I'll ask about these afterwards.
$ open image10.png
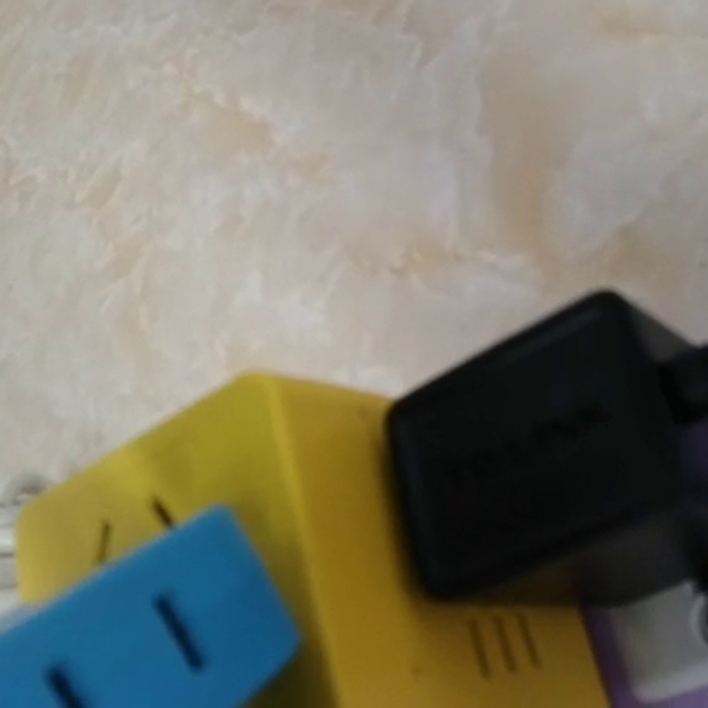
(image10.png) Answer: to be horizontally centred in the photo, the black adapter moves left.
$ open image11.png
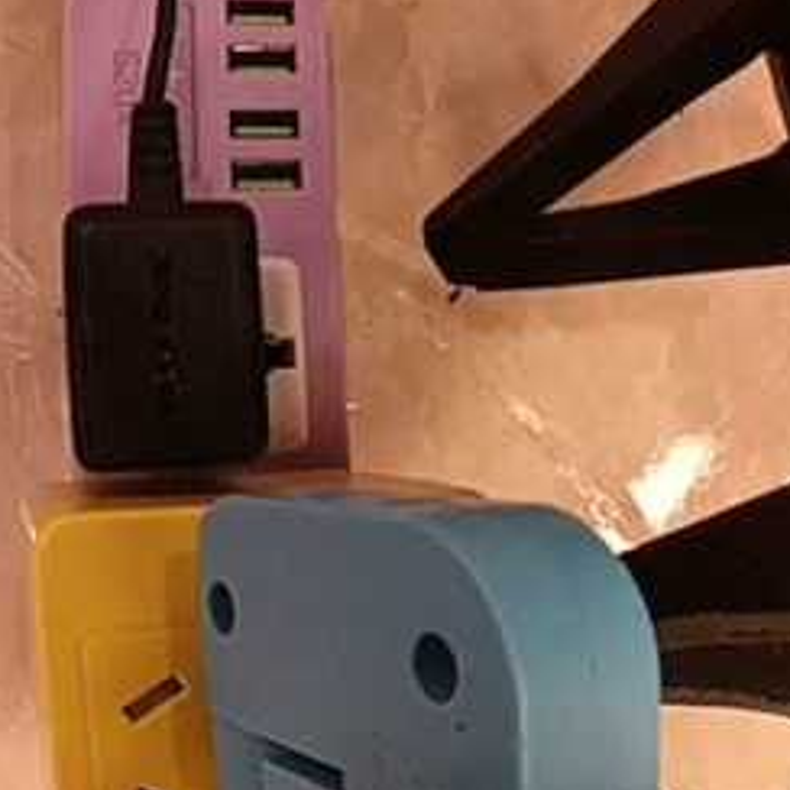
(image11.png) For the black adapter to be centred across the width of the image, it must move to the right.
